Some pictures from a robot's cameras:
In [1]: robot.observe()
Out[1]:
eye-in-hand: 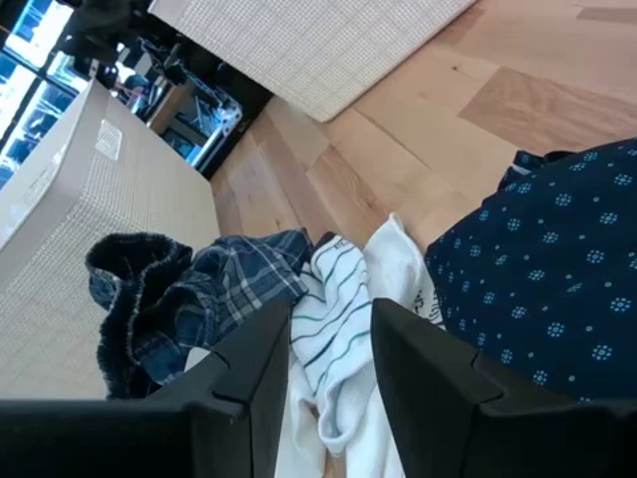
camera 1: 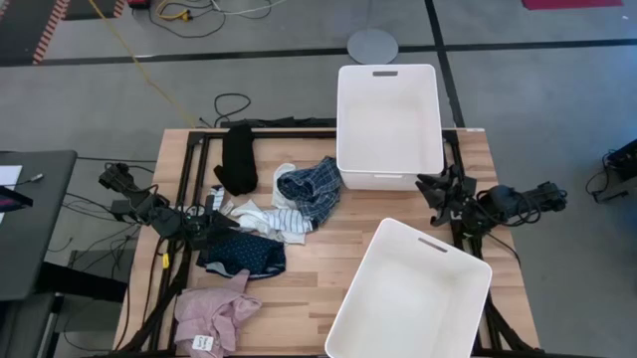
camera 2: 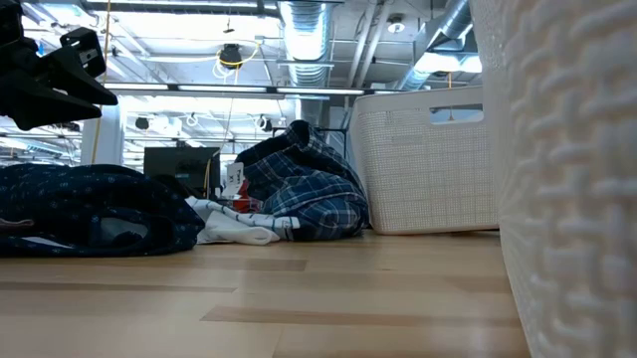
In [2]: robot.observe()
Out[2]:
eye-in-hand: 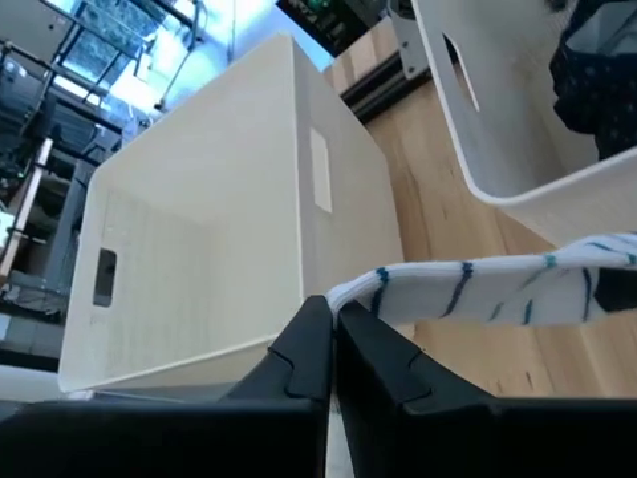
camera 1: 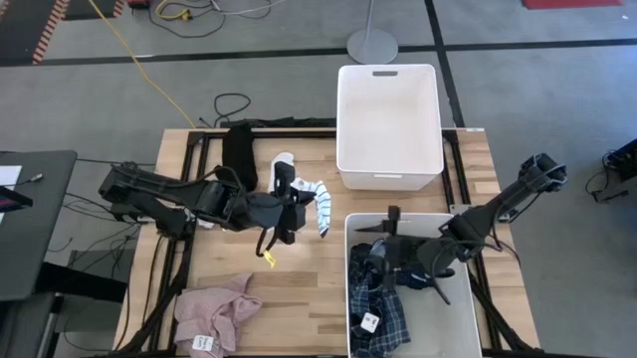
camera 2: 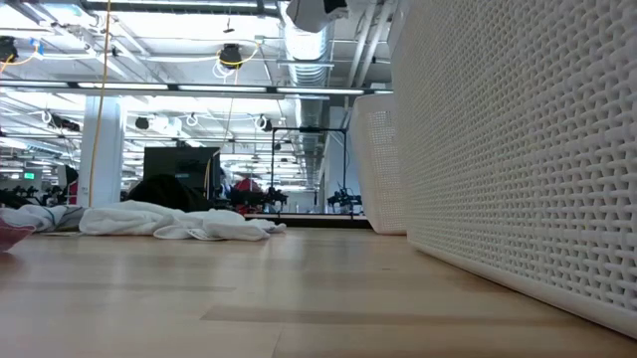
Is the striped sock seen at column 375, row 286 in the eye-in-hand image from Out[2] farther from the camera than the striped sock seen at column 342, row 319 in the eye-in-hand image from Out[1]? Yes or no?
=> no
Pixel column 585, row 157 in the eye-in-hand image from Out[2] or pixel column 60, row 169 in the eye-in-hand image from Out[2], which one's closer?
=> pixel column 585, row 157 in the eye-in-hand image from Out[2]
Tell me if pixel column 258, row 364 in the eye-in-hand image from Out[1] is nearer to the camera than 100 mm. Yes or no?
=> yes
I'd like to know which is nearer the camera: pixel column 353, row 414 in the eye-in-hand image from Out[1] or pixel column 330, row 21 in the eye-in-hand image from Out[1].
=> pixel column 353, row 414 in the eye-in-hand image from Out[1]
